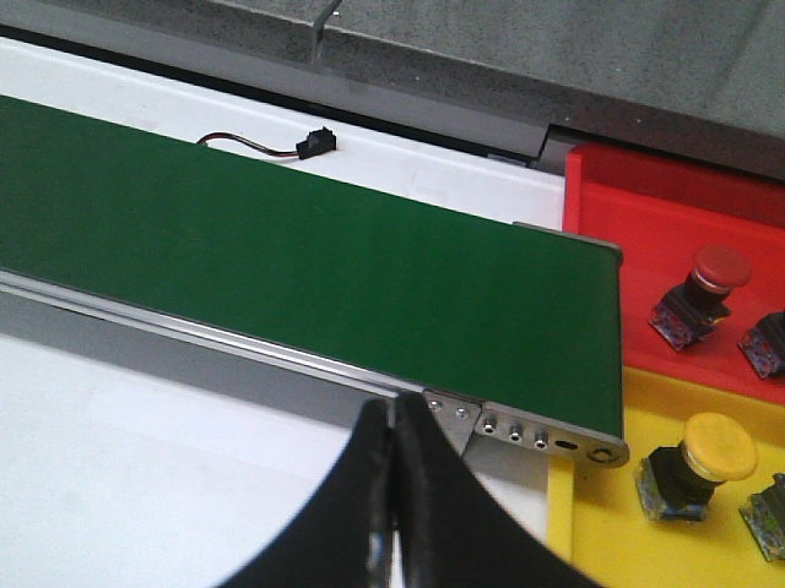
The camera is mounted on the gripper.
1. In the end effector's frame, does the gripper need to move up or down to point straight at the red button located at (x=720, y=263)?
down
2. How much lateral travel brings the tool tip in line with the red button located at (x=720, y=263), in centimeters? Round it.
22 centimeters right
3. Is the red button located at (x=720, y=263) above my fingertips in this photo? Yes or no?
yes
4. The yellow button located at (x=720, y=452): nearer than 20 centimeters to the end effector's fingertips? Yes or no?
no
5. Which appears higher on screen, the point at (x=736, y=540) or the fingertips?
the fingertips
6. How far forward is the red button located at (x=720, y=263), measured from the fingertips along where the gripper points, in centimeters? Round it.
approx. 29 centimeters
